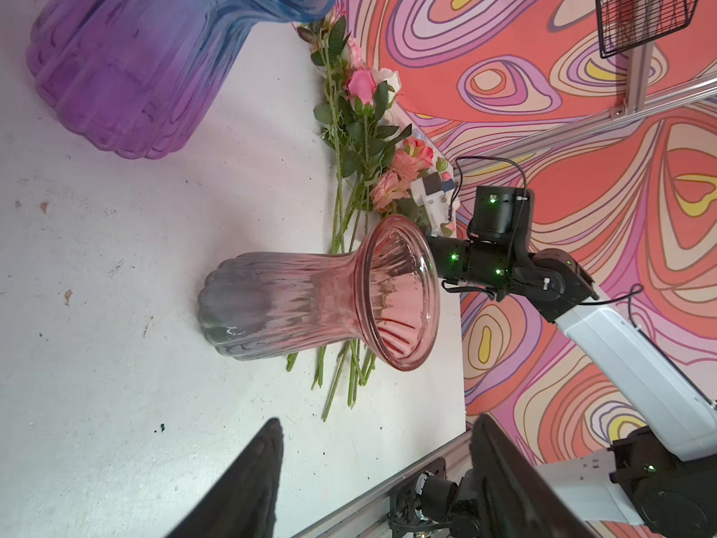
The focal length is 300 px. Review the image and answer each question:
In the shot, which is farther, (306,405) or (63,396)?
(306,405)

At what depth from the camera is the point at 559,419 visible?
26.87 inches

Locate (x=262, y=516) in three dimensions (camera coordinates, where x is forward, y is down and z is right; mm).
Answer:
(83, 62, -25)

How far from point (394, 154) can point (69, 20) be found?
419 millimetres

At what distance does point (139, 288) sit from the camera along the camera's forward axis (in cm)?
27.3

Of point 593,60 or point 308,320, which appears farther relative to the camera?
point 593,60

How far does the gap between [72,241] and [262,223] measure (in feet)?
0.554

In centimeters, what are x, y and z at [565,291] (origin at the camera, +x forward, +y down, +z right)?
(33.0, 2.4, 23.8)

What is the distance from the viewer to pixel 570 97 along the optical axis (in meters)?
0.688

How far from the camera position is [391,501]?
497 mm

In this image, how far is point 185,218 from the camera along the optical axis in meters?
0.308

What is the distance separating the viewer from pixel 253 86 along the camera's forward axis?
38.6 centimetres

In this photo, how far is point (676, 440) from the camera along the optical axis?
0.303 m

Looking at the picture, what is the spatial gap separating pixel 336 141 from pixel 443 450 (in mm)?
622

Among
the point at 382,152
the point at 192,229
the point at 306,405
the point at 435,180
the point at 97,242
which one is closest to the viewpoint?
the point at 97,242

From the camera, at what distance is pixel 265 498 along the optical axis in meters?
0.084

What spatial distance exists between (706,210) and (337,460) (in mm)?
853

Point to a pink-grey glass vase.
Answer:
(315,303)
